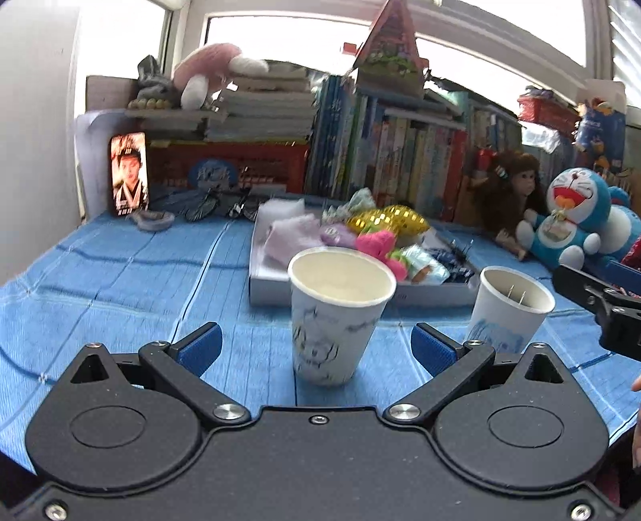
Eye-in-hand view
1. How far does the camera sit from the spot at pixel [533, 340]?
28.5 cm.
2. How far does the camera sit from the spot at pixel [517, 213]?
56.2 cm.
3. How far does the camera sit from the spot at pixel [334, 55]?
67.7 cm.
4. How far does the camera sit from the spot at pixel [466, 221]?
67.0 cm.
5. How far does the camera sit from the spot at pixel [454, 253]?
42.0 cm.
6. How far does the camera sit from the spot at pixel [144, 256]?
35.8 cm.
